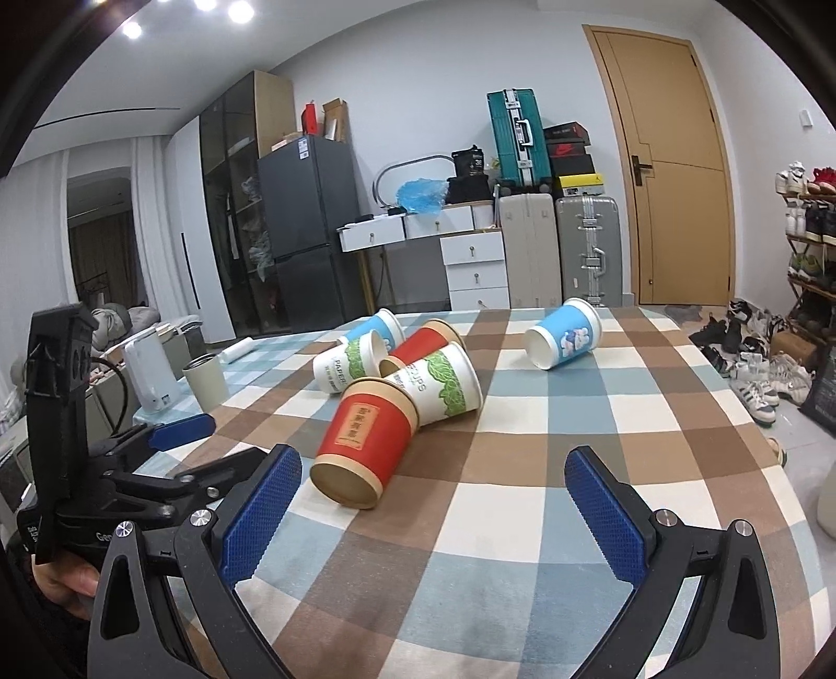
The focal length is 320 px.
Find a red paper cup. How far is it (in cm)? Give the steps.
Location: (370, 432)
Endpoints: (330, 425), (399, 460)
Apparent size = √((399 - 330)² + (460 - 425)²) = 77 px
True size ≈ 6.0 cm
Depth = focal length · true size / apparent size = 320 · 6.0 / 77 = 24.9 cm
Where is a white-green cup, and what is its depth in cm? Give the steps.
Location: (442, 385)
Endpoints: (421, 359), (451, 416)
Apparent size = √((451 - 421)² + (416 - 359)²) = 64 px
True size ≈ 6.2 cm
Depth = focal length · true size / apparent size = 320 · 6.2 / 64 = 31.0 cm
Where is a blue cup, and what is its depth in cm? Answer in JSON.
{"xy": [567, 333], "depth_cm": 36.9}
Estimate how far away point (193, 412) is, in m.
0.64
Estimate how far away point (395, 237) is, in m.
2.07
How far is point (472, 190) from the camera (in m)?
1.96
